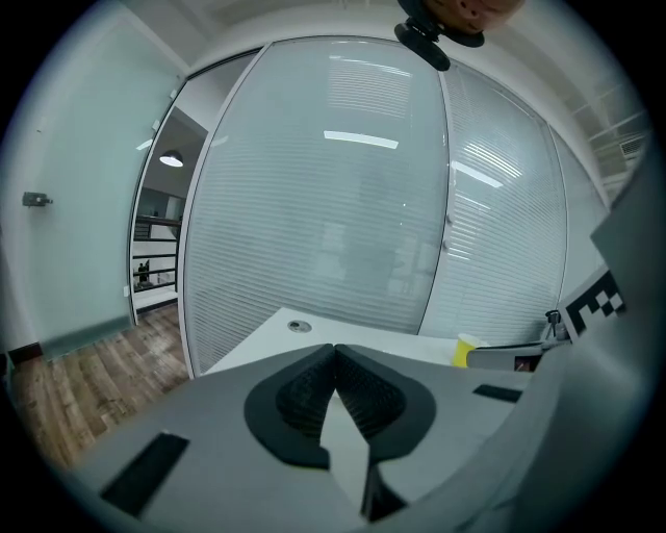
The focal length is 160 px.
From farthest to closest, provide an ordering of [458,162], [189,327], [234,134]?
1. [189,327]
2. [234,134]
3. [458,162]

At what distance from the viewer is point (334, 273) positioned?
53.2 cm

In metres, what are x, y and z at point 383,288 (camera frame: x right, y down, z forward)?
(0.180, 0.092, 0.520)

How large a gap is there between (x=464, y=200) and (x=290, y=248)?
682 millimetres

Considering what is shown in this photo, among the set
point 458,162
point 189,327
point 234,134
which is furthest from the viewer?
point 189,327

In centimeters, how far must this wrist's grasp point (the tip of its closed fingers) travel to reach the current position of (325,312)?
45.2

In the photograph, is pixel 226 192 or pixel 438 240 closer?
pixel 438 240

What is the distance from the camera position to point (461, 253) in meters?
0.485

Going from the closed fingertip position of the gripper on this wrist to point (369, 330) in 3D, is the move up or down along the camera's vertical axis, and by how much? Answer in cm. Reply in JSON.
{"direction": "down", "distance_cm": 15.7}

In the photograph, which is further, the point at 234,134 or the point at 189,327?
the point at 189,327

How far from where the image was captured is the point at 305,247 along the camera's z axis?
535mm

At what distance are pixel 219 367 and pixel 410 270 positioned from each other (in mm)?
572

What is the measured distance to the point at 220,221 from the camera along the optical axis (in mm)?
562

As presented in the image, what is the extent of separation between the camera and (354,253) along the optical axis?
52.1 centimetres

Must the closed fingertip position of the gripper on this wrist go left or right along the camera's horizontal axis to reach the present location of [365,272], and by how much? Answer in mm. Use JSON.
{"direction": "right", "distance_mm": 109}

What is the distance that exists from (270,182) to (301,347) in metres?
0.557

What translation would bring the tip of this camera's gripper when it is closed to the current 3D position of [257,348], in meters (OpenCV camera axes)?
(-0.155, 0.119, 0.164)

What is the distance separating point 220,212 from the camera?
560mm

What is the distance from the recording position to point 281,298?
1.821 ft

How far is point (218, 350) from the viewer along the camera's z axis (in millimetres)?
613

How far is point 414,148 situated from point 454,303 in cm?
60.8

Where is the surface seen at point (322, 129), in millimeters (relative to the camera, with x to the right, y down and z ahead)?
(-35, -513, 500)

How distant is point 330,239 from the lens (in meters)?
0.526

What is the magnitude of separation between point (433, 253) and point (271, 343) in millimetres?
564

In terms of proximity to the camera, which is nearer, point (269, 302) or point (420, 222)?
point (420, 222)

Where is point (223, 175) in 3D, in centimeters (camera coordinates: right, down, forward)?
(-46.7, -37.6, 54.9)

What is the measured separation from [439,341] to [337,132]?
32.33 inches
